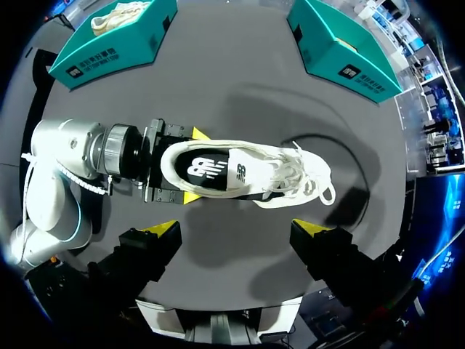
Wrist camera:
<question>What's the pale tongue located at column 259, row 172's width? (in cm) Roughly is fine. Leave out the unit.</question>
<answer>6</answer>
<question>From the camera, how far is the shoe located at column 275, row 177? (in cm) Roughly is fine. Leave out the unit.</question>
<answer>22</answer>
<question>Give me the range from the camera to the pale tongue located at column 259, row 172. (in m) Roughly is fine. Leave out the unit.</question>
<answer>0.21</answer>
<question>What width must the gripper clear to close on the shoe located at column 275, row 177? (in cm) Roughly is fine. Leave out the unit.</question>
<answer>8</answer>
